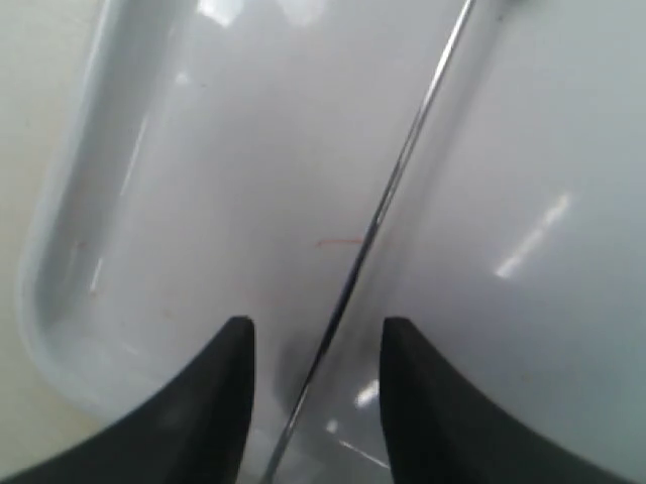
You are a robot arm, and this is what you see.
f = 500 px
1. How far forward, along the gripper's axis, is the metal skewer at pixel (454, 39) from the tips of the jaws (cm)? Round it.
It's 2 cm.
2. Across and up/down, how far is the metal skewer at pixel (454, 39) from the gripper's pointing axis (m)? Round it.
It's 0.03 m right and 0.07 m up in the gripper's frame.
